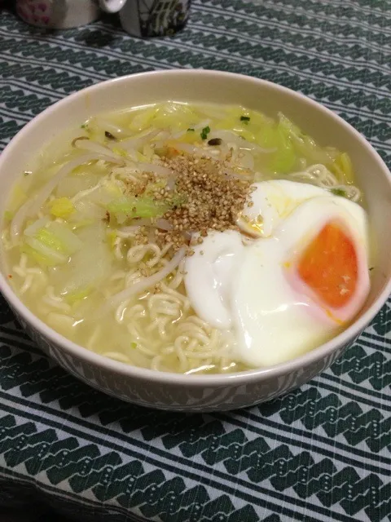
- Set the gripper width for the poached egg: how wide is it?
- About 7.9 centimeters.
- What width must the gripper clear to close on the orange egg yolk?
- About 3.6 centimeters.
- What's the distance to the orange egg yolk from the camera position?
- About 33.1 centimeters.
- So how far away from us is the poached egg in this picture?
- About 32.7 centimeters.
